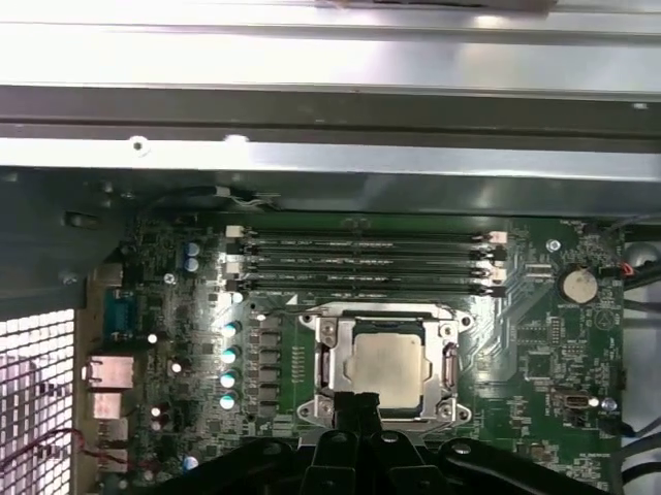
Taking depth into account, what's the distance between the point at (538, 277) and the cpu cover seen at (328, 361)? Measure in mm.
Answer: 134 millimetres
depth of the cpu cover seen at (328, 361)
Measure in mm.
Answer: 237 millimetres
Compare the depth of the point at (470, 15) and the point at (45, 234). Which is farther?
Answer: the point at (470, 15)
In three-dimensional space, how far apart are the point at (630, 351) and the point at (470, 15)? Measure in mm.
Answer: 241 millimetres
How far does the point at (630, 351) lie from the point of view of this shot? Measure in mm.
Answer: 257 millimetres
Which of the point at (486, 347) and the point at (51, 461) is at the greater distance from the camera?
Answer: the point at (486, 347)
